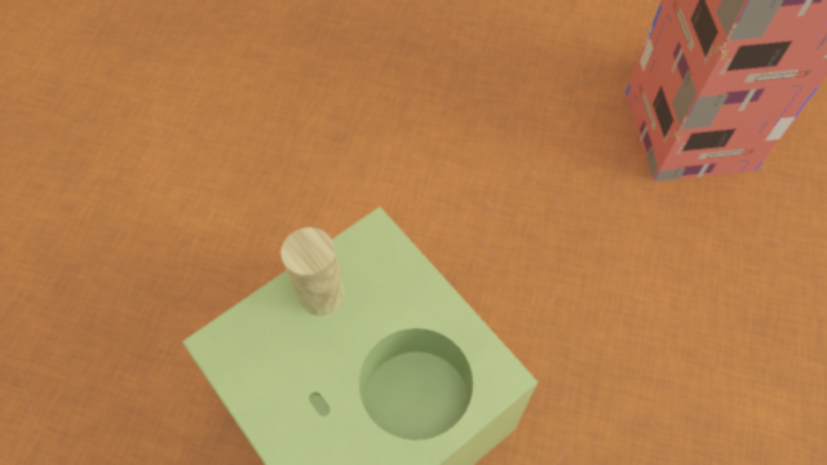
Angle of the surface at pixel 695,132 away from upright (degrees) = 0
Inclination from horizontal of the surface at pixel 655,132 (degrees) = 90
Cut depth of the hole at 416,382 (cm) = 2.5
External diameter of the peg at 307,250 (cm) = 1.6
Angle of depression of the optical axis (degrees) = 62
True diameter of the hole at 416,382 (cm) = 3.7
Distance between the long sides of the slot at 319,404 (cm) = 0.4
